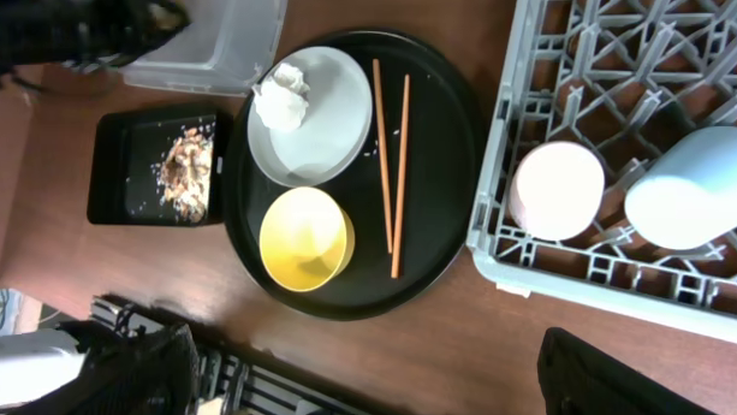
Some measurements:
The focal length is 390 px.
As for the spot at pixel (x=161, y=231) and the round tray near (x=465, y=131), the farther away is the spot at pixel (x=161, y=231).
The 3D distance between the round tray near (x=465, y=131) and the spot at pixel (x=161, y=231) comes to 495 mm.
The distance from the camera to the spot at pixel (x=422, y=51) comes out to 457 mm.
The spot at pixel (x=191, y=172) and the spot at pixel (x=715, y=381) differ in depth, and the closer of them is the spot at pixel (x=715, y=381).
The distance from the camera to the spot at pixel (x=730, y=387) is 330 mm.
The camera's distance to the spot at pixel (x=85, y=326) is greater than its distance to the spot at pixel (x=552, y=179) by 168 mm.
